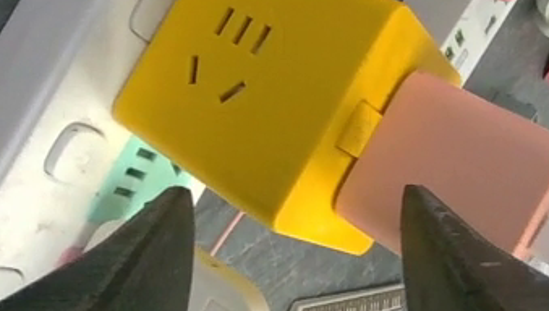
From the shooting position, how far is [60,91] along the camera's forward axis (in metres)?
0.170

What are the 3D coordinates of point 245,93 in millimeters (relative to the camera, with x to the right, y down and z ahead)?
(-7, -15, 164)

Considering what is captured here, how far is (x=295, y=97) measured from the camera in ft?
0.517

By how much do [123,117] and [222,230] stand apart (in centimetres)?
13.5

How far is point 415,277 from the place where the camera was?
127mm

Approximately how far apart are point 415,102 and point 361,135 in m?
0.015

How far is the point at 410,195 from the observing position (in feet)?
0.439

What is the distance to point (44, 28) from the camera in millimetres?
172

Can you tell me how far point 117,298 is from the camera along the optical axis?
0.088m

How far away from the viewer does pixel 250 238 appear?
33.0 centimetres

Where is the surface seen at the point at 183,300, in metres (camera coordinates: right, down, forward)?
(-0.017, 0.027, 0.133)

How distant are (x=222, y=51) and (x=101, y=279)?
0.087m

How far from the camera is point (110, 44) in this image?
17.4 centimetres

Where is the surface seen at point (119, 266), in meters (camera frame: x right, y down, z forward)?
(-0.021, 0.015, 0.098)

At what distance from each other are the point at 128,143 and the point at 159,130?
2.4 centimetres

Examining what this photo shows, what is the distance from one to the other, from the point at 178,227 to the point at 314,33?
5.9 cm

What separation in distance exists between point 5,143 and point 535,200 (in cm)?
12.2

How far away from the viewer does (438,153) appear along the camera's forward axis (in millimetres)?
159
